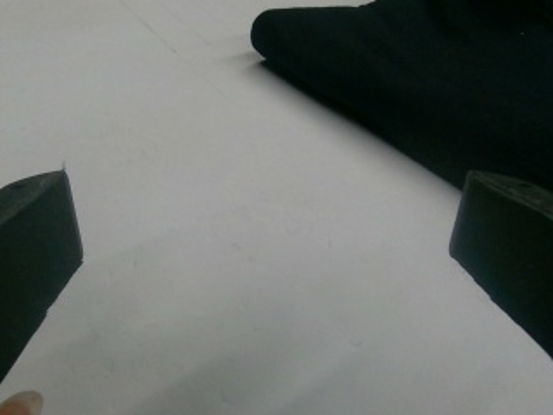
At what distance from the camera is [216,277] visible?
0.148 m

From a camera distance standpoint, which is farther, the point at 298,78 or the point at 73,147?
the point at 298,78

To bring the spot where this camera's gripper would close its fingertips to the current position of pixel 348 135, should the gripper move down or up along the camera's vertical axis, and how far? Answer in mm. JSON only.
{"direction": "up", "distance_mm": 38}

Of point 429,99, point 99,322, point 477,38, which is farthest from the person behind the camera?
point 477,38

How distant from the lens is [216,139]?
20.7 cm

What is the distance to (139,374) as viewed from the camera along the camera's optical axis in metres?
0.119

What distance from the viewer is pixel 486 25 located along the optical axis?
330mm

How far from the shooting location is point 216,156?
0.647 ft

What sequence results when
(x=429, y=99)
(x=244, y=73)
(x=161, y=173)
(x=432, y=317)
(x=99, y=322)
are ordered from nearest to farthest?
1. (x=99, y=322)
2. (x=432, y=317)
3. (x=161, y=173)
4. (x=429, y=99)
5. (x=244, y=73)

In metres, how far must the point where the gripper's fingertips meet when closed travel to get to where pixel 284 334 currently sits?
0.058

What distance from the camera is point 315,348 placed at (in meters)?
0.134

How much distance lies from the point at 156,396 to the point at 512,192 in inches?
4.41

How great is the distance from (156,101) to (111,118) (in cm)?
3.1

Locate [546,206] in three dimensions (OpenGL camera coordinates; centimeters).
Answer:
(4.9, 0.0, -7.2)

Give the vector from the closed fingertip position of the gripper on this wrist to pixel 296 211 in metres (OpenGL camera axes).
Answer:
(0.013, -0.007, -0.071)

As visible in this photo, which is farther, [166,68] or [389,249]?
[166,68]

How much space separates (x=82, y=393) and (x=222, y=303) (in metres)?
0.054

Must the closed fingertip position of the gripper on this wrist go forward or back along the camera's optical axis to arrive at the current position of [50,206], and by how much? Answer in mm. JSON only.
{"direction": "back", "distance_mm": 33}

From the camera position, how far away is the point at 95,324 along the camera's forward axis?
0.416ft

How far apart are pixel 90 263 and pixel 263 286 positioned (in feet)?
0.225

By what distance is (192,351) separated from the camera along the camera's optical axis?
0.416ft

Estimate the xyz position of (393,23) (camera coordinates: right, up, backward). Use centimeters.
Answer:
(9.3, 14.9, -31.0)

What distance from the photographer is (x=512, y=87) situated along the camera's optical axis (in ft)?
0.908

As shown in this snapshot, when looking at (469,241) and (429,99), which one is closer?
(469,241)

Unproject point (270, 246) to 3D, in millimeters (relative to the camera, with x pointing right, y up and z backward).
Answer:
(-3, -17, -162)

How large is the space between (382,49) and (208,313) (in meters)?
0.230

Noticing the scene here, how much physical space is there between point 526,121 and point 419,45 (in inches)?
5.02
